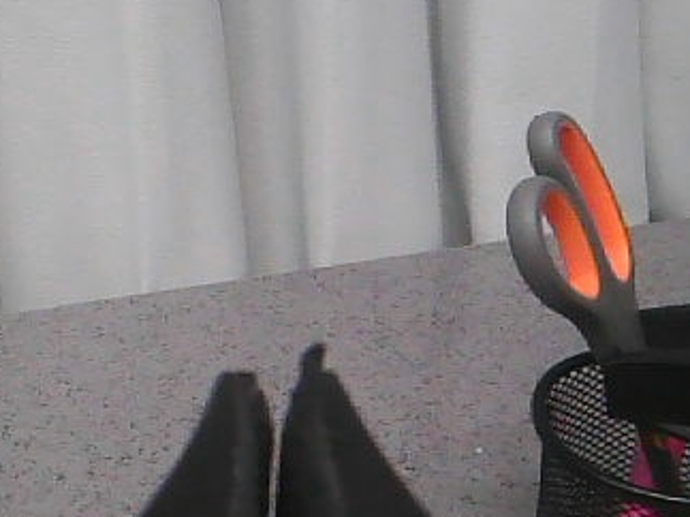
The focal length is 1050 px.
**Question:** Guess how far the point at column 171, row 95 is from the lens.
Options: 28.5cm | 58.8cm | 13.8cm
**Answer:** 58.8cm

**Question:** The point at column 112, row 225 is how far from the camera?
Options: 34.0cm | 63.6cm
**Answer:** 63.6cm

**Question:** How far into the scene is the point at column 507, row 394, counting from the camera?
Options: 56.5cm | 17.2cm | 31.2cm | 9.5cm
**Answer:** 56.5cm

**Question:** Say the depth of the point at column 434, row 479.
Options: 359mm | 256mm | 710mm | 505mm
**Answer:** 505mm

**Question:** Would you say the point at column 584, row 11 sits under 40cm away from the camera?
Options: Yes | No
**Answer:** No

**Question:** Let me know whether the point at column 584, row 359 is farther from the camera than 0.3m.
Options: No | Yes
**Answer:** Yes

